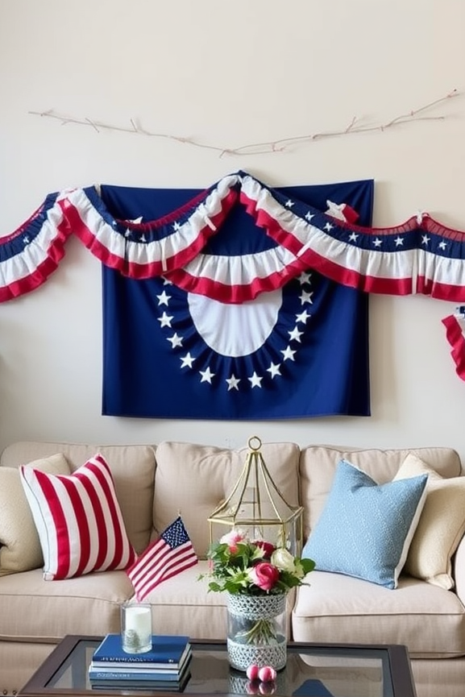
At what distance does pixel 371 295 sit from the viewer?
14.0 feet

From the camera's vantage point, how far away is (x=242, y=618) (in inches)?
106

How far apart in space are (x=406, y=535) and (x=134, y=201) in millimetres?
1760

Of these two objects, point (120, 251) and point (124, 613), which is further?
point (120, 251)

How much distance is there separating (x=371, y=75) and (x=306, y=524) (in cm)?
179

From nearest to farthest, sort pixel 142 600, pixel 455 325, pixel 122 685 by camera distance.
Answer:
pixel 122 685 → pixel 142 600 → pixel 455 325

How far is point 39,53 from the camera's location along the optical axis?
14.3 ft

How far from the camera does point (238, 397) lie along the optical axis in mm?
4283

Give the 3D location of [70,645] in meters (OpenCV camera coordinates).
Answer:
(-0.46, 0.84, 2.91)

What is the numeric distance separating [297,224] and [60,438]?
134 centimetres

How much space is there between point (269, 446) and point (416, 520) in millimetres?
706

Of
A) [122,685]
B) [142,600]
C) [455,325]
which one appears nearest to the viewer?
[122,685]

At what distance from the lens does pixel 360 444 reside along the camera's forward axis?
4.28 meters

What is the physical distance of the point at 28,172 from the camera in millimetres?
4363

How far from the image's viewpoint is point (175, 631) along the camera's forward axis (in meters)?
3.37

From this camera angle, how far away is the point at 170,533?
3809 mm

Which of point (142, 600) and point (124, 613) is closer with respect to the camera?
point (124, 613)

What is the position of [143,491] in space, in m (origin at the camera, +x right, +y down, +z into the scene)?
(-0.34, 0.56, 4.03)

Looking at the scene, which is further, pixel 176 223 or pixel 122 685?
pixel 176 223

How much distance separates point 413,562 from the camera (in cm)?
358

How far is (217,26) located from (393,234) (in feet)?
3.63

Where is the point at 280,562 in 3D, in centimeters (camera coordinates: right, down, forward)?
(12, 55, 267)

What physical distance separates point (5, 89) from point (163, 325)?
1189mm
